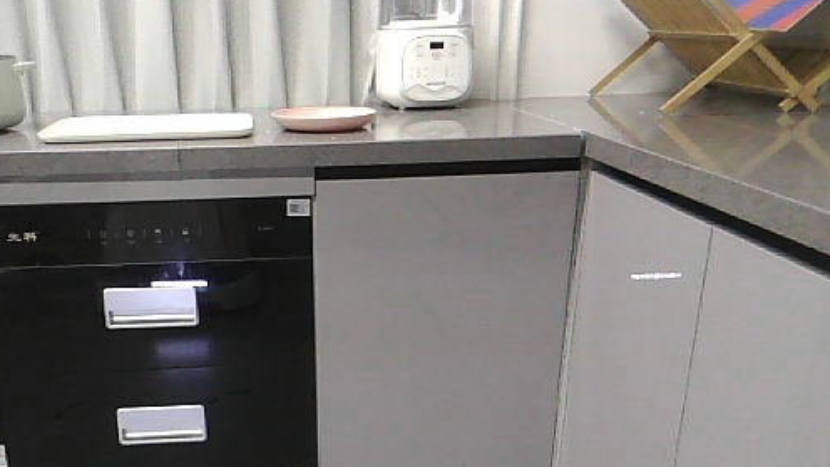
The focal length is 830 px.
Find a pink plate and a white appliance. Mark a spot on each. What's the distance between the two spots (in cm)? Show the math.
Pink plate: at (302, 118), depth ≈ 148.9 cm
White appliance: at (425, 9), depth ≈ 181.1 cm
Offset in the image plane ≈ 41.9 cm
Depth offset = 181.1 - 148.9 = 32.2 cm
Straight-line distance = sqrt(offset in the image plane^2 + depth offset^2) = sqrt(41.9^2 + 32.2^2) = 52.8 cm
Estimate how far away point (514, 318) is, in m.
1.526
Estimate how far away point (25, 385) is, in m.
1.532
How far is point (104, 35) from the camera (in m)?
1.873
